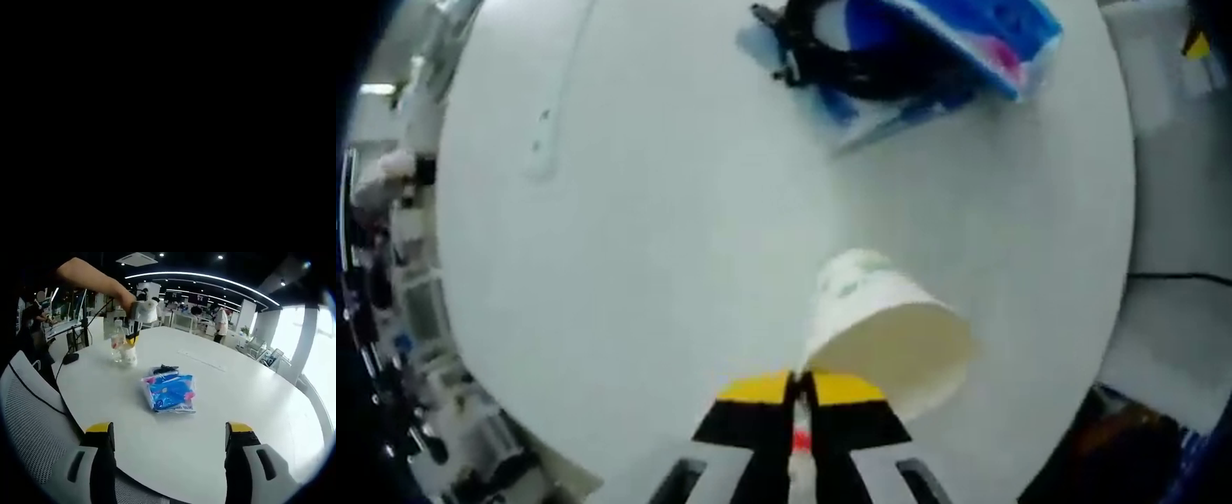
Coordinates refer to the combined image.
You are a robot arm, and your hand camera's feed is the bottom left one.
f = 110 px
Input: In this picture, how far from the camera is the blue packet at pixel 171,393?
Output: ~293 mm
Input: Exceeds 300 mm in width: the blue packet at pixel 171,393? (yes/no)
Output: no
